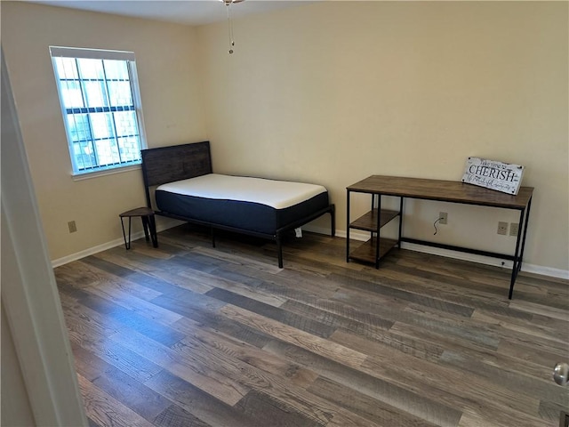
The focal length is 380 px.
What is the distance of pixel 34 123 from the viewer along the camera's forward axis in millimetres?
3393

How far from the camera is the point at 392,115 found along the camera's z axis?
11.5 feet

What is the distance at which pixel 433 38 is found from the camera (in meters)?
3.15

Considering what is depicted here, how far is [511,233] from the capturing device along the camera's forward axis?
125 inches

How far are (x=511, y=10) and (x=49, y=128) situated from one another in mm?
3985

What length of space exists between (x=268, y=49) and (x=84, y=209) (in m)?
2.57

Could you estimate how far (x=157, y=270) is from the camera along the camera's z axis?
3.52 m

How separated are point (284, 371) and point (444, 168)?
2272 millimetres

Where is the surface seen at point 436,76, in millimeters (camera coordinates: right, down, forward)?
(1291, -1162, 3219)

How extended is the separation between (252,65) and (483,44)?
235cm

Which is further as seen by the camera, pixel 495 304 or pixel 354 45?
pixel 354 45

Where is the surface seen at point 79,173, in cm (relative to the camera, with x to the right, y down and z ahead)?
(-205, -40, 378)

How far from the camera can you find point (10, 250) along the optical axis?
49cm

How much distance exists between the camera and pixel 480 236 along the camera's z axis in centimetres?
332

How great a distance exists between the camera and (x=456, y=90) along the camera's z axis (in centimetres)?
315

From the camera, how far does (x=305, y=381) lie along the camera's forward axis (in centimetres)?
206

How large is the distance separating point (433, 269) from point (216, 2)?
3.10 meters

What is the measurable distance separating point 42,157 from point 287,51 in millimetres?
2615

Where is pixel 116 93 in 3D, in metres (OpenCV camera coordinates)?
(-1.78, -1.27, 4.02)

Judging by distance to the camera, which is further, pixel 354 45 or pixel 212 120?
pixel 212 120

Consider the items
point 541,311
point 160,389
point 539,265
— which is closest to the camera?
point 160,389

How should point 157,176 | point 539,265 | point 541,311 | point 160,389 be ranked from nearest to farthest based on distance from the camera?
point 160,389 < point 541,311 < point 539,265 < point 157,176

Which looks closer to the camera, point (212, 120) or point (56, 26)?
point (56, 26)
